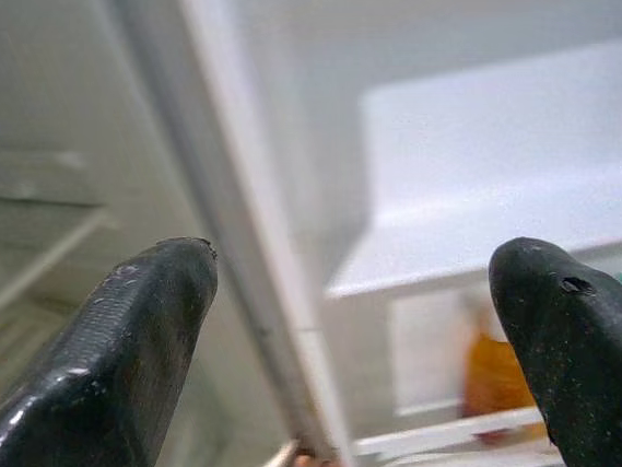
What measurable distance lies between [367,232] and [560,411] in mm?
275

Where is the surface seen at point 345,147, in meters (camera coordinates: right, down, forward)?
(0.024, -0.060, 0.310)

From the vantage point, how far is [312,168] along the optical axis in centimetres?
30.9

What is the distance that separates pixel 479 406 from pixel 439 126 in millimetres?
317

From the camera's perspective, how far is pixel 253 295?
0.402 m

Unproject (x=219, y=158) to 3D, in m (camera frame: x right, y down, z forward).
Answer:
(-0.068, -0.056, 0.336)

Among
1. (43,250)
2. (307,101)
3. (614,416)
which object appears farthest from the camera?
(43,250)

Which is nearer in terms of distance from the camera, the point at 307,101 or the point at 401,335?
the point at 307,101

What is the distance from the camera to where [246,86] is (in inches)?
9.20

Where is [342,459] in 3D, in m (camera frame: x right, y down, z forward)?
(0.031, 0.221, 0.433)

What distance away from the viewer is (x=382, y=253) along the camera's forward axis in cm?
33.6

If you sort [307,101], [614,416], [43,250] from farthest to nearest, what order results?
[43,250] → [307,101] → [614,416]

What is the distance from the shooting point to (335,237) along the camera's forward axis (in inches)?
13.19

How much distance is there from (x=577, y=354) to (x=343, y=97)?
24.4 centimetres

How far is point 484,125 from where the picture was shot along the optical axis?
12.05 inches

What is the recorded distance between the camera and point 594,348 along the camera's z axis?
65 millimetres

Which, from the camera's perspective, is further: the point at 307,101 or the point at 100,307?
the point at 307,101

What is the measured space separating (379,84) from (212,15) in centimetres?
12.6

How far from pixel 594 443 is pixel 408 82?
0.836ft

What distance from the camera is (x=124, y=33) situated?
0.262 metres

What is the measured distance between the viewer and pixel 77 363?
0.058m

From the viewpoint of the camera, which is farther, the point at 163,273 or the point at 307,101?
the point at 307,101

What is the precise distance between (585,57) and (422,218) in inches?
5.89
